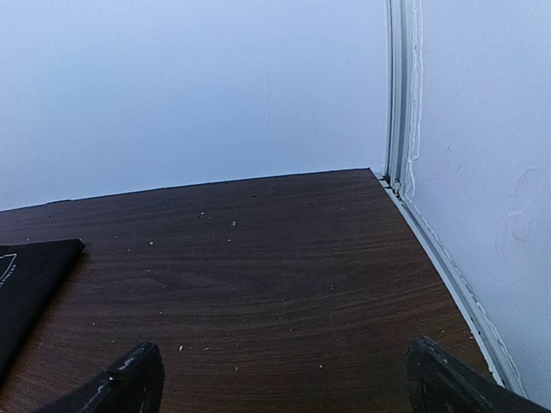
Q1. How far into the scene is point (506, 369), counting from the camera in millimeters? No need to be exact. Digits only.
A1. 158

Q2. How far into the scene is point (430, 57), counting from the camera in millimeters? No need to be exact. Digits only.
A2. 308

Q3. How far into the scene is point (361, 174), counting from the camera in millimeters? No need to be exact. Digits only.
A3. 464

